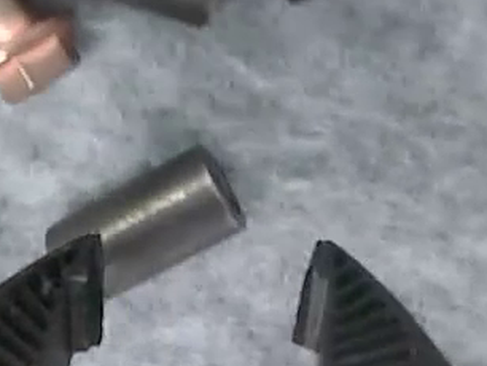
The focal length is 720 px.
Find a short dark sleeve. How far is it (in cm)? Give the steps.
Location: (151, 221)
Opposite edges: (122, 184), (165, 268)
Size in pixels = √((165 - 122)² + (268 - 184)²) = 94 px
Actual size ≈ 1.7 cm
Distance = focal length × actual size / size in pixels = 720 × 1.7 / 94 = 13.0 cm
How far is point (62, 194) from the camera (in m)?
0.143
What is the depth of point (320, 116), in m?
0.137
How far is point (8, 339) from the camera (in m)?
0.100
